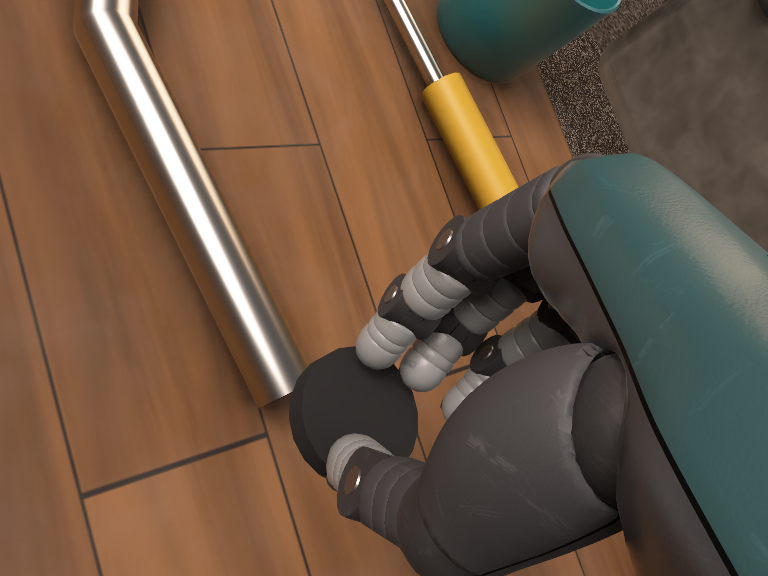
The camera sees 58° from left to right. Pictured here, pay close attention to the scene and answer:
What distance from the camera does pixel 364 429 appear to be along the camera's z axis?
19.8 centimetres

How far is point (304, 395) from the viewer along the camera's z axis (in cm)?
19.1

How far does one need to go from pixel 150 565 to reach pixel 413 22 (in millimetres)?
335

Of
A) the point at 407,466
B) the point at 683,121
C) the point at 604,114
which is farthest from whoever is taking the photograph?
the point at 604,114

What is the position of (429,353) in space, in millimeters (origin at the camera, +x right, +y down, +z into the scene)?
(14, 19, 204)

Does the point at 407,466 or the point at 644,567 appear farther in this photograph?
the point at 407,466

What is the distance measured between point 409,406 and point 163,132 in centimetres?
16.9

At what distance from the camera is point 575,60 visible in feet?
6.565

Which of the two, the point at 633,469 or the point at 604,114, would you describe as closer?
the point at 633,469

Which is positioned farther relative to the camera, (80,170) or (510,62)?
(510,62)

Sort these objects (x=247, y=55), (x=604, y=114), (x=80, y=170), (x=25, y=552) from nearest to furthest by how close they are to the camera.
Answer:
1. (x=25, y=552)
2. (x=80, y=170)
3. (x=247, y=55)
4. (x=604, y=114)

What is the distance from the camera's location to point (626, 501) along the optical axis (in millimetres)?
85

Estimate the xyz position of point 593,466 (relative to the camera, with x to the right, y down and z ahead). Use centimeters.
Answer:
(2.9, 2.5, 9.5)

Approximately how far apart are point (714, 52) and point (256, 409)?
1.237 metres

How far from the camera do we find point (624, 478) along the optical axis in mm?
86

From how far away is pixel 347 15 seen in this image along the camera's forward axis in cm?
42.2

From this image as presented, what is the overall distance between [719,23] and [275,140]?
3.789ft

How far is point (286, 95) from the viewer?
375 millimetres

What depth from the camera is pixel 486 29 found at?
439mm

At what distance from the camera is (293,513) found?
0.993 ft

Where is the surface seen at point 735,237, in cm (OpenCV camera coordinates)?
(5.4, -0.8, 10.5)

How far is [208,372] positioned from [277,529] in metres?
0.074

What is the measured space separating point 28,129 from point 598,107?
192.1 cm
